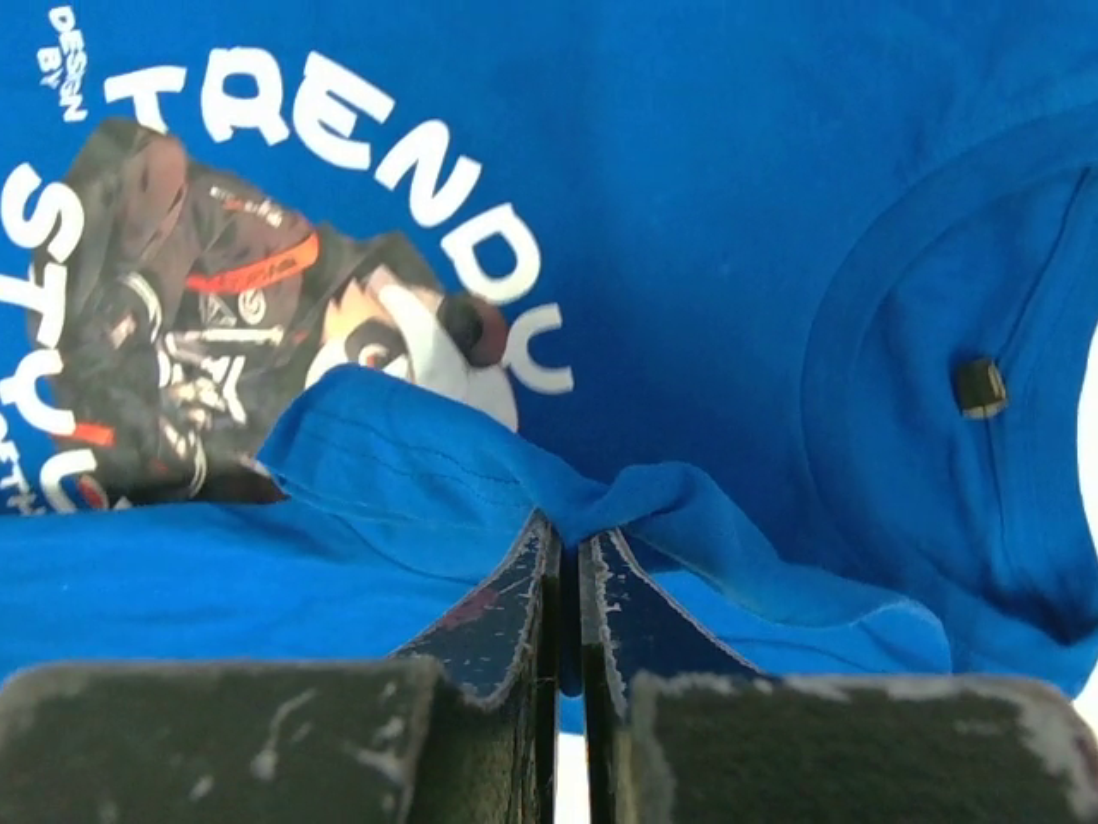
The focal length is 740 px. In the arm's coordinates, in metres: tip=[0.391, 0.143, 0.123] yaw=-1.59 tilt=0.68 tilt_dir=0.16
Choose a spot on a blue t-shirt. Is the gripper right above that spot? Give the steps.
Blue t-shirt: pixel (690, 191)
Spot straight below the gripper: (625, 416)
Error right in the picture ≈ 0.020 m
Error up in the picture ≈ 0.072 m
Picture right, in the arm's axes = (cos(yaw), sin(yaw)) = (cos(-1.59), sin(-1.59)) = (-0.019, -1.000)
Picture up, in the arm's axes = (-sin(yaw), cos(yaw)) = (1.000, -0.019)
Move = error right × picture right + error up × picture up = 0.020 × (-0.019, -1.000) + 0.072 × (1.000, -0.019) = (0.072, -0.021) m
Target = tip + move = (0.391, 0.143) + (0.072, -0.021) = (0.463, 0.122) m
Length of the move = √(0.072² + (-0.021)²) = 0.075 m
Lined up (within 0.02 m)? 0.075 ≥ 0.02, so no
